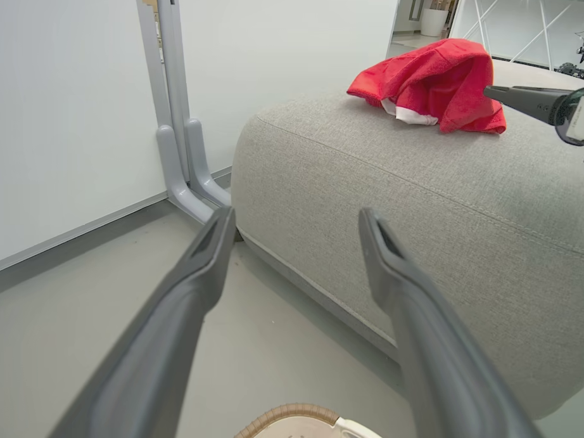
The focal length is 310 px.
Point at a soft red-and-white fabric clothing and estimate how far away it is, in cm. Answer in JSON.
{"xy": [427, 83], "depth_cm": 39.5}
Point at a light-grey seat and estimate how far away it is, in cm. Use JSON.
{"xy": [517, 224], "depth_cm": 30.1}
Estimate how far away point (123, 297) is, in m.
0.580
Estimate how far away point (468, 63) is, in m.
0.361
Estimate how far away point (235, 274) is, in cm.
64.5
